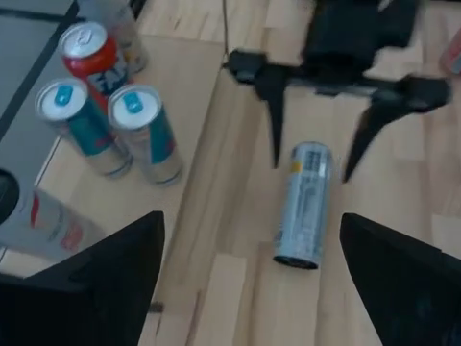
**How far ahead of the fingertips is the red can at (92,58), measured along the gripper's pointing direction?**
270 mm

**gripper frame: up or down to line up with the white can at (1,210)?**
Down

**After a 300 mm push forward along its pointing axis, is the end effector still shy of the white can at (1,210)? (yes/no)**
No

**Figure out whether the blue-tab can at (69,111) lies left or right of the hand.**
Left

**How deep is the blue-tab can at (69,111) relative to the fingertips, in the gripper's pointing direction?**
199 mm

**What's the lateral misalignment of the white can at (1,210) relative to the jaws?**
Left by 184 mm

